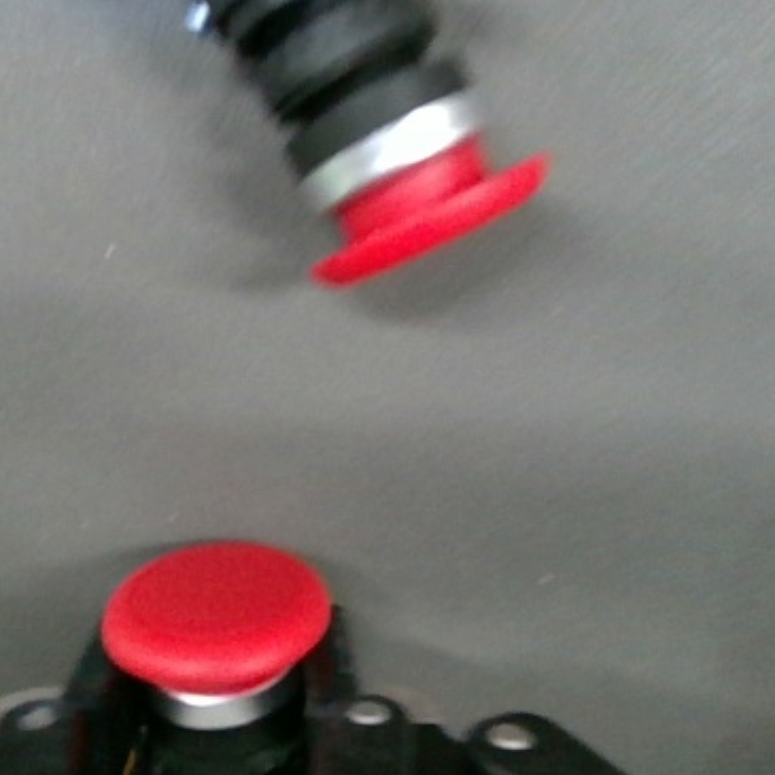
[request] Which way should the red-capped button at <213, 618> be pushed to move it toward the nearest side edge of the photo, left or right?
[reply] Left
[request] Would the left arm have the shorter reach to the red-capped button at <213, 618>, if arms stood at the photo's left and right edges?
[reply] Yes
